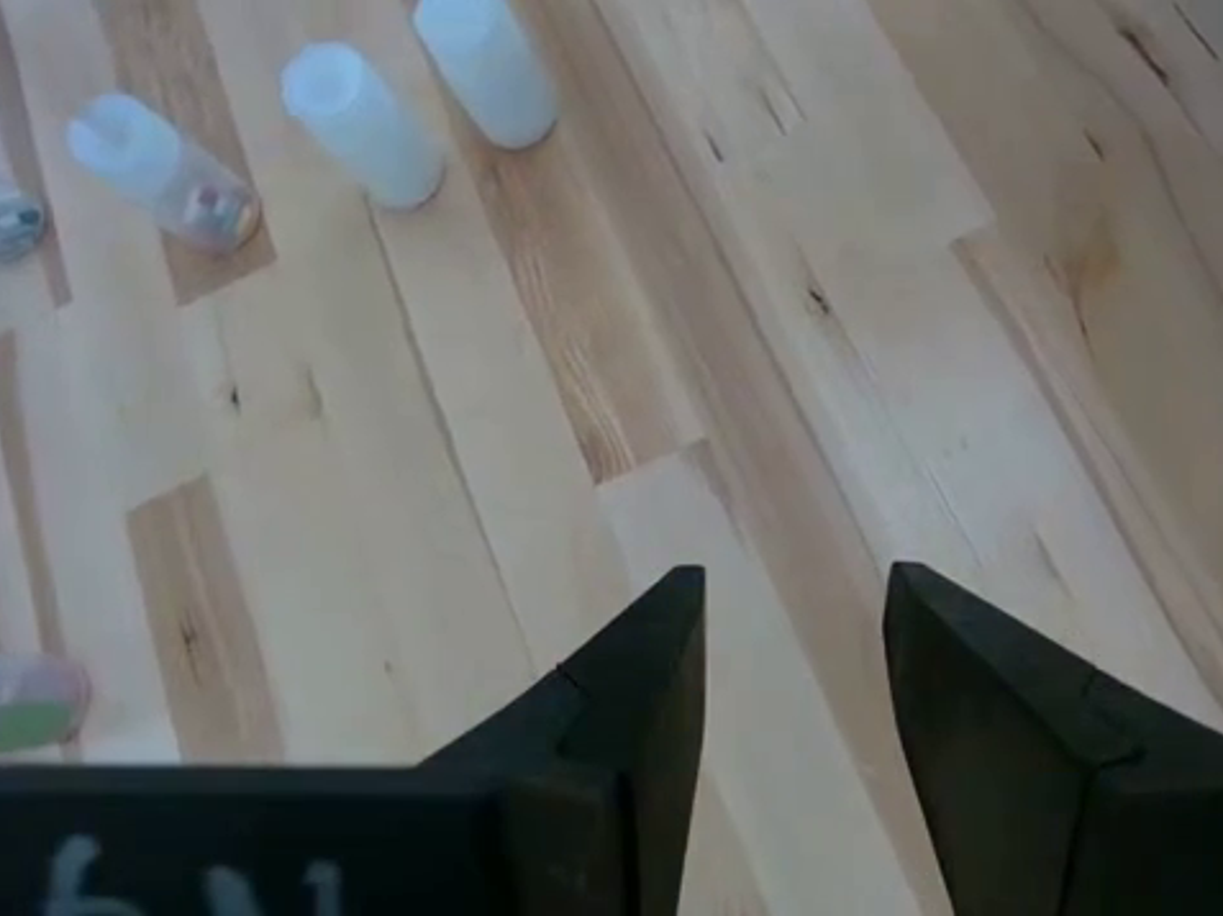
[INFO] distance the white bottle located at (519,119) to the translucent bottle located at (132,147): 135 mm
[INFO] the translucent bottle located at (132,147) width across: 29 mm
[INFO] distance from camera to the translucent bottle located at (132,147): 290 mm
